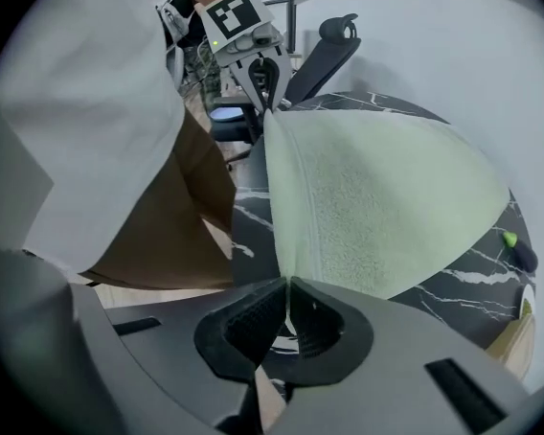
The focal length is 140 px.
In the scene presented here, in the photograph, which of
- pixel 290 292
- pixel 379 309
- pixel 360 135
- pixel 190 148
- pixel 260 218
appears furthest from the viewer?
pixel 190 148

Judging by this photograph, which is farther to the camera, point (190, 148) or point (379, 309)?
point (190, 148)

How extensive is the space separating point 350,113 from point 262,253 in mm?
308

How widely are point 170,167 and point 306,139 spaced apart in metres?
0.20

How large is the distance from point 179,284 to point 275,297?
25.5 cm

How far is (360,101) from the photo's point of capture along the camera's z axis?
0.27 meters

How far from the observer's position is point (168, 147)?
0.535 ft

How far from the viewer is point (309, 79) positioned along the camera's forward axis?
0.56 m

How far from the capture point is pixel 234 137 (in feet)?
2.35

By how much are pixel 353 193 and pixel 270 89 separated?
0.704ft

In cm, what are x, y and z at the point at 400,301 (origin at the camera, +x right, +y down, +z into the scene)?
(12.9, 9.0, 10.4)

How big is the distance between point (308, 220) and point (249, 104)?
2.020 feet

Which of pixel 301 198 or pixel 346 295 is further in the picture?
pixel 301 198

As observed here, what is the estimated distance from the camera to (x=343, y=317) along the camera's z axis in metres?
0.05

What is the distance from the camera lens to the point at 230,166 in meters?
1.22

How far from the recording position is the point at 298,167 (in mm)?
164

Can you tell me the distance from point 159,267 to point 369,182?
12.39 inches

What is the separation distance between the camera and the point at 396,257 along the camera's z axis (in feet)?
0.38

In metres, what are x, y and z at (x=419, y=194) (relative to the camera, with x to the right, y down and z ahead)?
(0.188, -0.028, 0.131)

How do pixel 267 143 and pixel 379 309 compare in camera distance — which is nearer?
pixel 379 309

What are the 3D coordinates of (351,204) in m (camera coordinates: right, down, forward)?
(0.085, -0.013, 0.139)

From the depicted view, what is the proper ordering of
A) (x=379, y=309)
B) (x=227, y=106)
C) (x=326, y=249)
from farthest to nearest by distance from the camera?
(x=227, y=106) > (x=326, y=249) > (x=379, y=309)

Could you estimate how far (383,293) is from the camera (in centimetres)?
11.0
